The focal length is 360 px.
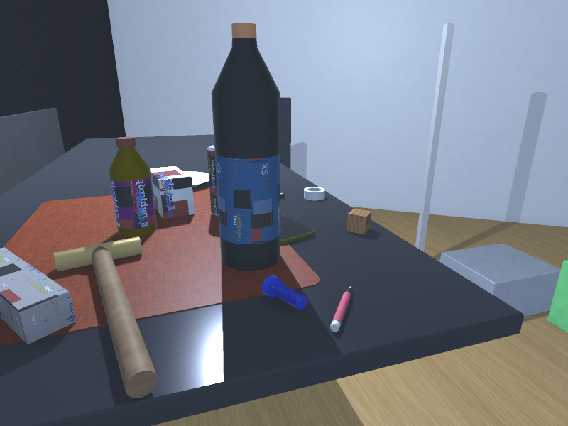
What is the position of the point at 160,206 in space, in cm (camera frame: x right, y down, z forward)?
(-24.2, -1.2, 71.1)

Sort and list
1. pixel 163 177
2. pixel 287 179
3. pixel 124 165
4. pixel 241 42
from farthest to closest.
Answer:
pixel 287 179, pixel 163 177, pixel 124 165, pixel 241 42

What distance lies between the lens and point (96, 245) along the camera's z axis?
51.9cm

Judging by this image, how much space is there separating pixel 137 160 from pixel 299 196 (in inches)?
15.12

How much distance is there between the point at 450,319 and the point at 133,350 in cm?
32.3

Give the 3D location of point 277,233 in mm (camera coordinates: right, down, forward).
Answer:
(-8, 28, 513)

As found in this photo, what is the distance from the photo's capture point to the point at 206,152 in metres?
1.450

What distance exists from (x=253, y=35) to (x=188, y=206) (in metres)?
0.374

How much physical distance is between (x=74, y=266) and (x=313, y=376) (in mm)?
363

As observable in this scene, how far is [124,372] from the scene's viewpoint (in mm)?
295

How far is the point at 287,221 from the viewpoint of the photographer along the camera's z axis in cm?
66.3

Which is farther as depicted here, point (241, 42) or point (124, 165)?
point (124, 165)

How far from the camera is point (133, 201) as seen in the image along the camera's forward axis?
23.54 inches

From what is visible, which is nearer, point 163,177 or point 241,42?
point 241,42

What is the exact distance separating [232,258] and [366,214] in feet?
0.846

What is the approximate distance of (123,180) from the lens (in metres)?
0.584

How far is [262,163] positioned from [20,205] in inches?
24.98

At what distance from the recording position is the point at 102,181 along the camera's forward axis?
3.257 feet

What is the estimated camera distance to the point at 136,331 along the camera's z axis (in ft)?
1.114

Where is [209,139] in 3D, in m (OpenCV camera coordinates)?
(-0.373, -0.366, 1.817)

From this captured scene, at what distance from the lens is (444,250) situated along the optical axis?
2.563m

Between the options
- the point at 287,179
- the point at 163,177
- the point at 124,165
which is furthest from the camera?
the point at 287,179
